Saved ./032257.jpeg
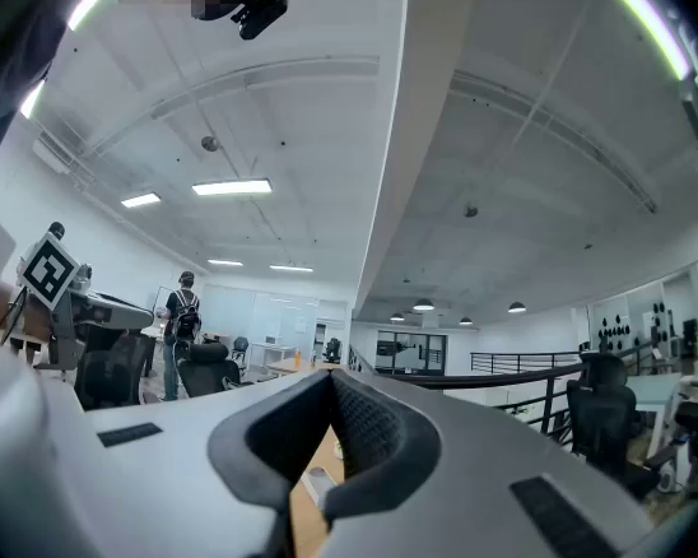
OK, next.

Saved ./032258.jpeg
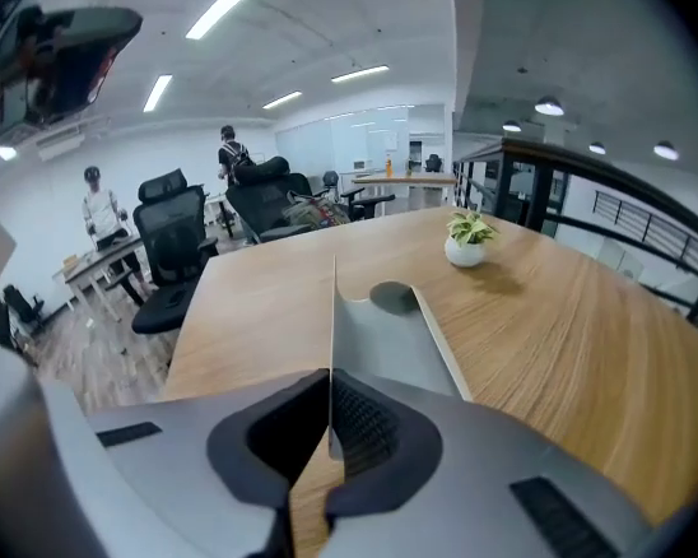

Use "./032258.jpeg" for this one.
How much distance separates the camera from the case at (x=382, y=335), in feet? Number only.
0.6

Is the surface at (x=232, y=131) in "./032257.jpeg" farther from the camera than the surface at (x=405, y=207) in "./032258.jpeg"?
No

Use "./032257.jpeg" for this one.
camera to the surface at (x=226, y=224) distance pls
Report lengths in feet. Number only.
14.2

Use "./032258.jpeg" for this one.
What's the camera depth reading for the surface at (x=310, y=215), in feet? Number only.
3.1

